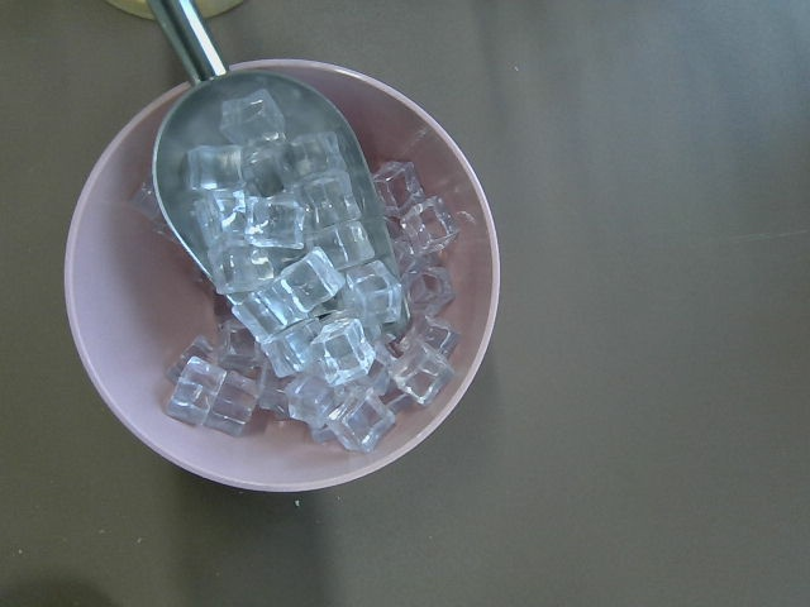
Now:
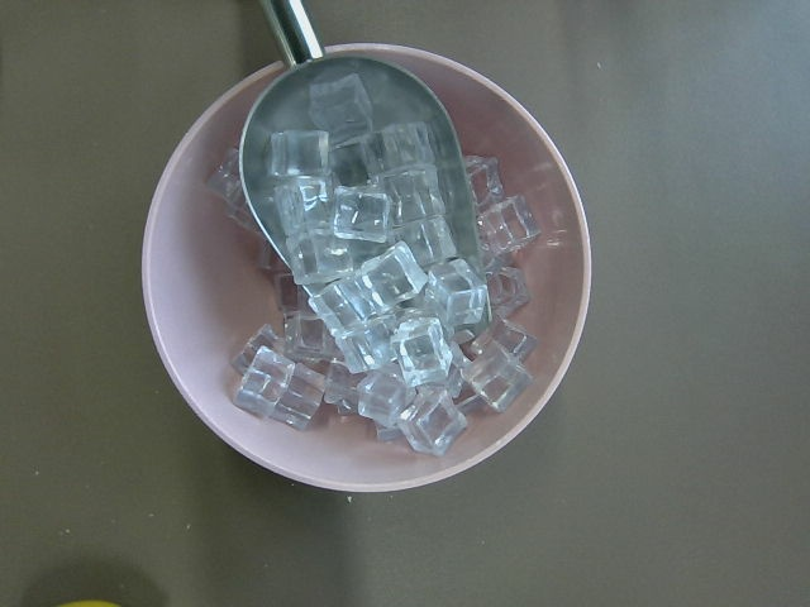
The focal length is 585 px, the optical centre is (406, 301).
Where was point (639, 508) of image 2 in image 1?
[581, 494]
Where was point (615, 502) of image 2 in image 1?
[557, 489]
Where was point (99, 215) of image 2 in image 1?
[36, 239]
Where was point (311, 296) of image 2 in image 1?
[235, 305]
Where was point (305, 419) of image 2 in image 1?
[239, 425]
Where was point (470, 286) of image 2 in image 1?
[386, 286]
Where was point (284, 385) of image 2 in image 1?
[213, 393]
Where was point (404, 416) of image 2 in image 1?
[333, 416]
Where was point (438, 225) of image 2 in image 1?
[355, 230]
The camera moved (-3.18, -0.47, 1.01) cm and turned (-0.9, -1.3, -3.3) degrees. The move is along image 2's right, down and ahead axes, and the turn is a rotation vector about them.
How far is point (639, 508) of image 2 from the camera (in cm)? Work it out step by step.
Same point in image 1: (581, 494)
Lens distortion: small
Corrected for the turn = (581, 494) rotated by (0.9, 1.3, 3.3) degrees = (583, 495)
Shift in x = 583 - 639 = -56 px
Pixels from centre = 583 - 406 = 177 px
Depth = (focal length * move right - pixels from centre * move ahead) / shift = (585 * (-3.18) - 177 * 1.01) / (-56) = (-1860.3 - 178.77) / (-56) = -2039.07 / (-56) = 36.4 cm
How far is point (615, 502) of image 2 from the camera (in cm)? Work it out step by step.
Same point in image 1: (557, 489)
Lens distortion: small
Corrected for the turn = (557, 489) rotated by (0.9, 1.3, 3.3) degrees = (560, 489)
Shift in x = 560 - 615 = -55 px
Pixels from centre = 560 - 406 = 154 px
Depth = (focal length * move right - pixels from centre * move ahead) / shift = (585 * (-3.18) - 154 * 1.01) / (-55) = (-1860.3 - 155.54) / (-55) = -2015.84 / (-55) = 36.7 cm
